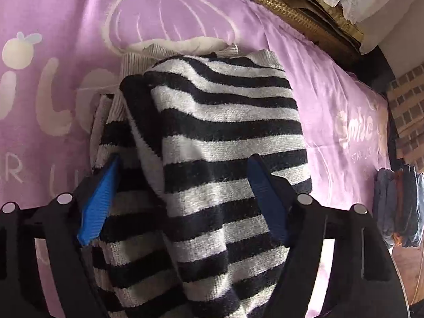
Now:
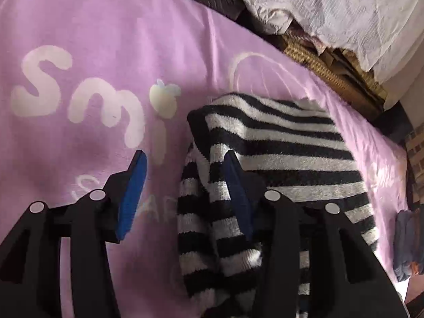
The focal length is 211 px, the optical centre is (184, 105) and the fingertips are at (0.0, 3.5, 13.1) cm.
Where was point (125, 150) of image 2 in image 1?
out of view
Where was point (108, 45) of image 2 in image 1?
out of view
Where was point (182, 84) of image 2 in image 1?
[46, 30]
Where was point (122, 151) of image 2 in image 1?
out of view
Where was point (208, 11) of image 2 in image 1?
out of view
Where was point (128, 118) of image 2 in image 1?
out of view
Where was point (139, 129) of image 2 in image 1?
out of view
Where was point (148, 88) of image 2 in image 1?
[3, 44]
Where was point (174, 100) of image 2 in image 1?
[31, 48]
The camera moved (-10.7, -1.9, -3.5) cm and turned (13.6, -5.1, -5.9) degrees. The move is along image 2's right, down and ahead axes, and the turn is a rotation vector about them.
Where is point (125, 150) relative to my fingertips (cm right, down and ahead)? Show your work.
Match in image 1: out of view, so can't triangulate
Depth by eye ~ 14.1 cm
Right of the camera ~ -4.2 cm
Down from the camera ~ 3.2 cm
Offset = (right, down, depth) - fingertips = (-4.2, 3.2, 14.1) - (0.0, 3.5, 13.1) = (-4.2, -0.3, 1.0) cm
Between the fingers? maybe
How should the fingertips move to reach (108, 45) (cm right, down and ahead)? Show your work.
Match in image 1: out of view, so can't triangulate
Depth by eye ~ 18.1 cm
Right of the camera ~ -7.0 cm
Down from the camera ~ -5.5 cm
Offset = (right, down, depth) - fingertips = (-7.0, -5.5, 18.1) - (0.0, 3.5, 13.1) = (-7.0, -9.0, 5.0) cm
Between the fingers? no
